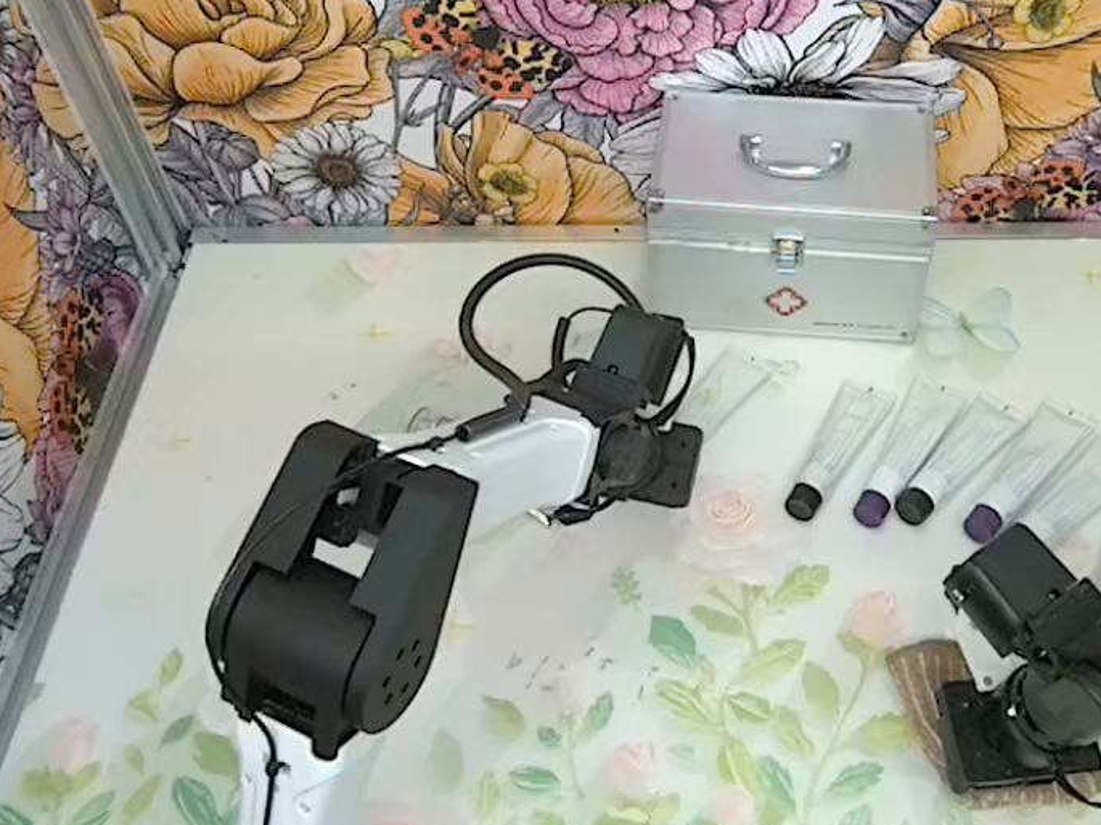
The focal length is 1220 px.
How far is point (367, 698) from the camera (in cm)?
55.4
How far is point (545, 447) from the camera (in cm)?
71.0
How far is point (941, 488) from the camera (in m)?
1.022
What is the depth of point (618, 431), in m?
0.790
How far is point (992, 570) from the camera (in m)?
0.716
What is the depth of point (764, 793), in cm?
88.3
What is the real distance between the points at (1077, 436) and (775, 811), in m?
0.428
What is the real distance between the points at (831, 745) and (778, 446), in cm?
27.0
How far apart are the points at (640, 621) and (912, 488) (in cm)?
25.0
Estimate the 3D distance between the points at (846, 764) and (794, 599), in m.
0.138
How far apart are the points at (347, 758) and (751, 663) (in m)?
0.425
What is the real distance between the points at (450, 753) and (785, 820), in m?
0.248
